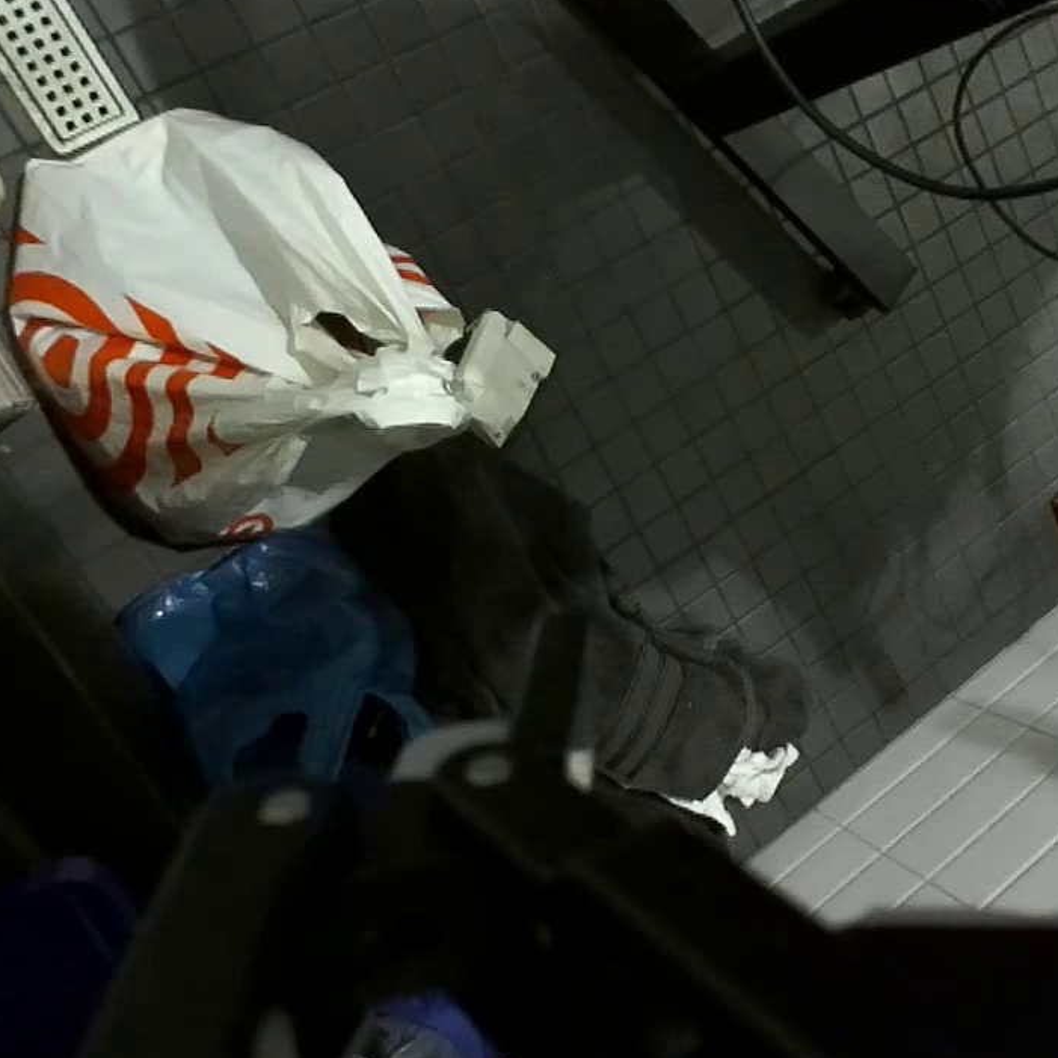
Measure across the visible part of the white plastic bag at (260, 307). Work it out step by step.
True size ≈ 29.4 cm
Opposite edges: (111, 486), (352, 198)
Size in pixels = √((352 − 111)² + (486 − 198)²) = 376 px
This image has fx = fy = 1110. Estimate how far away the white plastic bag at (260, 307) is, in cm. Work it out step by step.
Distance = focal length × true size ÷ size in pixels = 1110 × 29.4 ÷ 376 = 86.8 cm
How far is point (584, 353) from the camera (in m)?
1.16
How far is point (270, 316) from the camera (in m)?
0.81
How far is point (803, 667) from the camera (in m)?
1.38
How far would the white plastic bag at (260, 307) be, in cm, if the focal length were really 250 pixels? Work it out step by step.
Distance = focal length × true size ÷ size in pixels = 250 × 29.4 ÷ 376 = 19.5 cm
